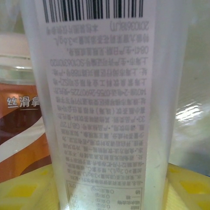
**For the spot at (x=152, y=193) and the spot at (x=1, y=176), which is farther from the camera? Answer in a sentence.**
I'd go with the spot at (x=1, y=176).

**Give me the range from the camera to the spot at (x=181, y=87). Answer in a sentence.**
The depth is 11.4 cm.

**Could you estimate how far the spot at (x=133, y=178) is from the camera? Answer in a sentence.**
I'd estimate 6.3 cm.

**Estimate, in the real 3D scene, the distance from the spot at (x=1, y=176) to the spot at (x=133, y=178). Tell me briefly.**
Around 7.8 cm, point to point.

